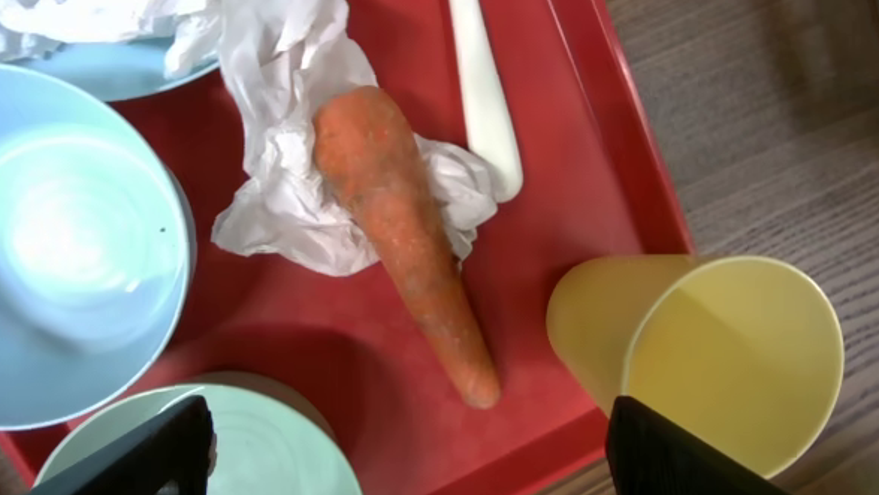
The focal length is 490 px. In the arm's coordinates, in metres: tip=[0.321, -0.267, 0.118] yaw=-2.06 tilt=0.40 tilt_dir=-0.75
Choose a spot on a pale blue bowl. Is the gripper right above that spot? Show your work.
Pale blue bowl: pixel (47, 248)
Where the gripper would land: (382, 305)
Gap right in the image ~ -0.139 m
Gap up in the image ~ 0.026 m
Image right, in the arm's axes = (cos(yaw), sin(yaw)) = (cos(-2.06), sin(-2.06)) = (-0.470, -0.883)
Image up, in the arm's axes = (-sin(yaw), cos(yaw)) = (0.883, -0.470)
Move = gap right * image right + gap up * image up = -0.139 * (-0.470, -0.883) + 0.026 * (0.883, -0.470) = (0.088, 0.111) m
New position = tip + move = (0.321, -0.267) + (0.088, 0.111) = (0.409, -0.156) m
Distance to move = sqrt(0.088**2 + 0.111**2) = 0.142 m
Lined up (within 0.02 m)? 0.142 >= 0.02, so no
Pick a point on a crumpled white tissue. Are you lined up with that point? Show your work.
Crumpled white tissue: pixel (287, 129)
Where the gripper would land: (382, 305)
Gap right in the image ~ -0.035 m
Gap up in the image ~ 0.071 m
Image right, in the arm's axes = (cos(yaw), sin(yaw)) = (cos(-2.06), sin(-2.06)) = (-0.470, -0.883)
Image up, in the arm's axes = (-sin(yaw), cos(yaw)) = (0.883, -0.470)
Move = gap right * image right + gap up * image up = -0.035 * (-0.470, -0.883) + 0.071 * (0.883, -0.470) = (0.079, -0.002) m
New position = tip + move = (0.321, -0.267) + (0.079, -0.002) = (0.400, -0.269) m
Distance to move = sqrt(0.079**2 + (-0.002)**2) = 0.079 m
Lined up (within 0.02 m)? 0.079 >= 0.02, so no
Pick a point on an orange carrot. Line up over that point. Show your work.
Orange carrot: pixel (407, 235)
Where the gripper would land: (382, 305)
Gap right in the image ~ 0.008 m
Gap up in the image ~ 0.032 m
Image right, in the arm's axes = (cos(yaw), sin(yaw)) = (cos(-2.06), sin(-2.06)) = (-0.470, -0.883)
Image up, in the arm's axes = (-sin(yaw), cos(yaw)) = (0.883, -0.470)
Move = gap right * image right + gap up * image up = 0.008 * (-0.470, -0.883) + 0.032 * (0.883, -0.470) = (0.024, -0.022) m
New position = tip + move = (0.321, -0.267) + (0.024, -0.022) = (0.345, -0.289) m
Distance to move = sqrt(0.024**2 + (-0.022)**2) = 0.033 m
Lined up already (within 0.02 m)? 0.033 >= 0.02, so no
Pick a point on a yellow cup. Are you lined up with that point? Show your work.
Yellow cup: pixel (713, 359)
Where the gripper would land: (382, 305)
Gap right in the image ~ 0.127 m
Gap up in the image ~ -0.016 m
Image right, in the arm's axes = (cos(yaw), sin(yaw)) = (cos(-2.06), sin(-2.06)) = (-0.470, -0.883)
Image up, in the arm's axes = (-sin(yaw), cos(yaw)) = (0.883, -0.470)
Move = gap right * image right + gap up * image up = 0.127 * (-0.470, -0.883) + (-0.016) * (0.883, -0.470) = (-0.074, -0.105) m
New position = tip + move = (0.321, -0.267) + (-0.074, -0.105) = (0.247, -0.372) m
Distance to move = sqrt((-0.074)**2 + (-0.105)**2) = 0.128 m
Lined up (within 0.02 m)? 0.128 >= 0.02, so no
